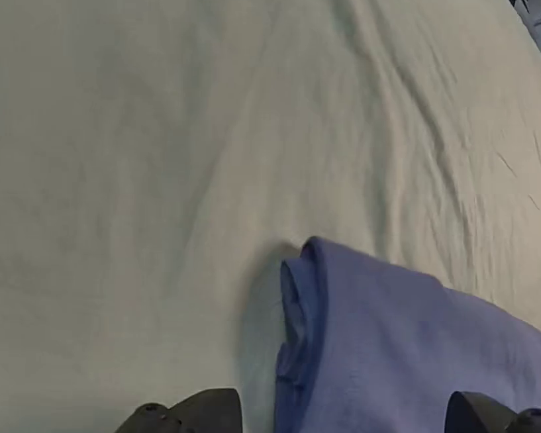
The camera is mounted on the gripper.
distance camera to the spot at (390, 142) (millimeters) = 225
est. distance the spot at (390, 142) to the spot at (382, 163) (millimeters) = 20
the spot at (125, 12) depth from viewpoint (millimeters) = 141
line length the spot at (125, 12) to the spot at (120, 18) (millimeters) = 4
the spot at (239, 168) rearward offset from the spot at (20, 279) (millimeters) = 57
